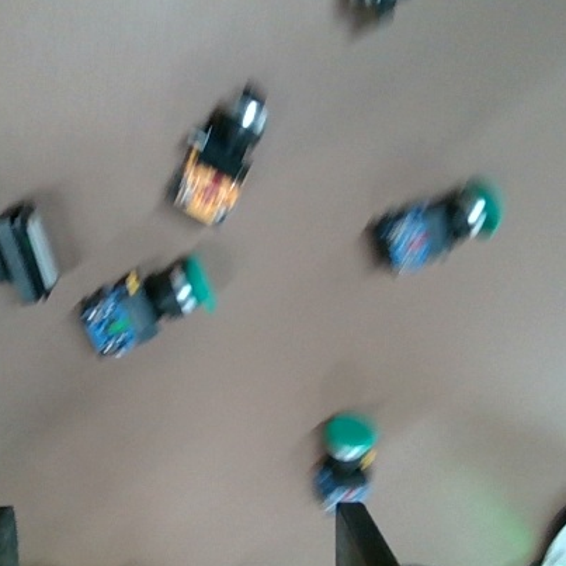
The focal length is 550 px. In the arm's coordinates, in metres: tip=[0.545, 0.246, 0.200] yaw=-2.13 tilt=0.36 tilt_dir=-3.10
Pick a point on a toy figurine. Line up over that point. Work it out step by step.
Toy figurine: at (211, 176)
Going straight down, the gripper lands at: (127, 302)
Offset right in the picture ≈ 0.052 m
Offset up in the picture ≈ 0.070 m
Picture right, in the arm's axes = (cos(yaw), sin(yaw)) = (cos(-2.13), sin(-2.13)) = (-0.531, -0.848)
Picture up, in the arm's axes = (-sin(yaw), cos(yaw)) = (0.848, -0.531)
Move = offset right × picture right + offset up × picture up = 0.052 × (-0.531, -0.848) + 0.070 × (0.848, -0.531) = (0.032, -0.081) m
New position = tip + move = (0.545, 0.246) + (0.032, -0.081) = (0.577, 0.165) m
Length of the move = √(0.032² + (-0.081)²) = 0.087 m
Lined up already (within 0.02 m)? 0.087 ≥ 0.02, so no
